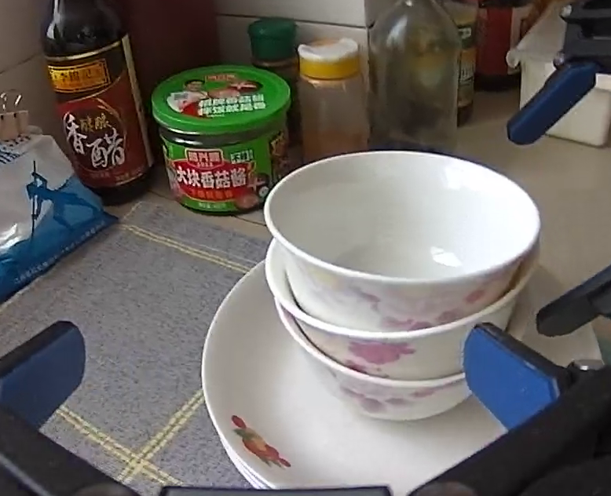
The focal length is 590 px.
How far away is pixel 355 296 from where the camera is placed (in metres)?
0.185

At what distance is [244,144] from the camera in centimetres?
39.7

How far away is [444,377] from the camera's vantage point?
0.676 feet

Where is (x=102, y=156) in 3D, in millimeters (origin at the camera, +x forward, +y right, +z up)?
(422, -154, 68)

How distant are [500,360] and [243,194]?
31.2 centimetres

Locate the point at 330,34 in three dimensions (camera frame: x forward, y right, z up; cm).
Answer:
(46.6, 2.2, 17.8)

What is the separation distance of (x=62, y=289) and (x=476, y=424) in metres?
0.269

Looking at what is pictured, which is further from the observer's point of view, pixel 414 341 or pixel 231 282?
pixel 231 282

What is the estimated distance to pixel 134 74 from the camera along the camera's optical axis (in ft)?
1.382

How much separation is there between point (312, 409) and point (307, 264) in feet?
0.375

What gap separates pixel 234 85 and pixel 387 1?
0.500ft

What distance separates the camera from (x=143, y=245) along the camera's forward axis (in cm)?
40.3

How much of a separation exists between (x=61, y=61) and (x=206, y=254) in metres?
0.173

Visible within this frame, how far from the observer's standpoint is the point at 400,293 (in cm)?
17.9

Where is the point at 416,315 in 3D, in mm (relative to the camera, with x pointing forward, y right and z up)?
(185, 36, -22)

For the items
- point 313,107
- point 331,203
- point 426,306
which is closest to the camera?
point 426,306

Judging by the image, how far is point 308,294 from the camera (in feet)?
0.655

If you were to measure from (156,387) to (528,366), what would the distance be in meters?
0.230

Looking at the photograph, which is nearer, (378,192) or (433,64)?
(378,192)

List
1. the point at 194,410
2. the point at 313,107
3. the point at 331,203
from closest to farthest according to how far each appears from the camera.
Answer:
the point at 331,203
the point at 194,410
the point at 313,107

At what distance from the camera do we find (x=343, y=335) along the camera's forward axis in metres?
0.194

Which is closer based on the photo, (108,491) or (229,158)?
(108,491)

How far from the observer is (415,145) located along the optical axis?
17.13 inches
